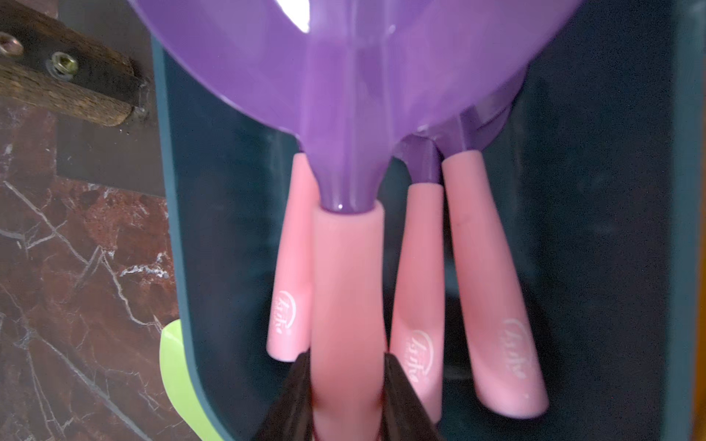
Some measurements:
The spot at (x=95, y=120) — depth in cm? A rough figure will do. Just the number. 18
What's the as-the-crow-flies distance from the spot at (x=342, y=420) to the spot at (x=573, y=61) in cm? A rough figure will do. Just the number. 14
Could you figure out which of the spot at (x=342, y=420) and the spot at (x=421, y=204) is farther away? spot at (x=421, y=204)
